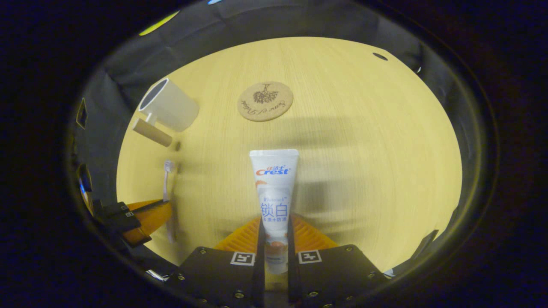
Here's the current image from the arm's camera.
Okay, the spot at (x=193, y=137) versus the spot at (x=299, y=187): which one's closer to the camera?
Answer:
The nearer one is the spot at (x=299, y=187).
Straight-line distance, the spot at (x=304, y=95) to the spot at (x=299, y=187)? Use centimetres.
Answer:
I'd say 16cm.
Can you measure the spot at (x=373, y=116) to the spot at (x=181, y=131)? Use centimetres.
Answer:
Best guess: 35cm.
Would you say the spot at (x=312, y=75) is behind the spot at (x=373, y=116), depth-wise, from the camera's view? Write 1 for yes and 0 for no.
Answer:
1
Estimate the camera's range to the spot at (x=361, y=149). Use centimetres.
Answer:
The spot at (x=361, y=149) sits about 16cm away.
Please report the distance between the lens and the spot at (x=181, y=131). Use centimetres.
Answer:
Roughly 22cm.
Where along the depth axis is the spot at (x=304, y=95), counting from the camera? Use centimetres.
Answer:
The camera is 20cm from the spot at (x=304, y=95).
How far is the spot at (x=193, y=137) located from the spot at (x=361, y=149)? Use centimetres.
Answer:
Approximately 27cm.
